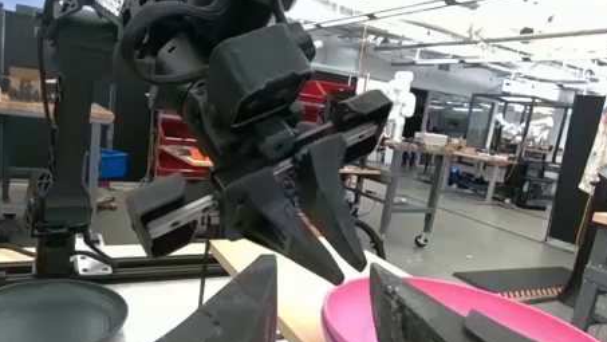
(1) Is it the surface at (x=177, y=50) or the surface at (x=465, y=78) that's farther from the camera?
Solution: The surface at (x=465, y=78)
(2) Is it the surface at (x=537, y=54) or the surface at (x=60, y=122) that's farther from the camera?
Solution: The surface at (x=537, y=54)
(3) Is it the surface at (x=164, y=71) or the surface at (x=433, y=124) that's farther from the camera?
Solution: The surface at (x=433, y=124)
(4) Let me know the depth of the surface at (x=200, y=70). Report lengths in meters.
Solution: 0.289m
